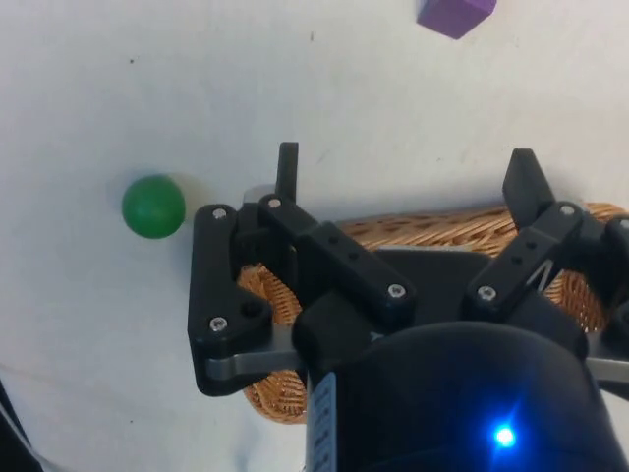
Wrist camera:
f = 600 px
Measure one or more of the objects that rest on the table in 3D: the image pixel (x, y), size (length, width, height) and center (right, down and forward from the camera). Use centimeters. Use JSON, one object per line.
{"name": "green ball", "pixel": [152, 206], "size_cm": [3.9, 3.4, 3.8], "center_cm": [-11.1, -2.5, 42.3]}

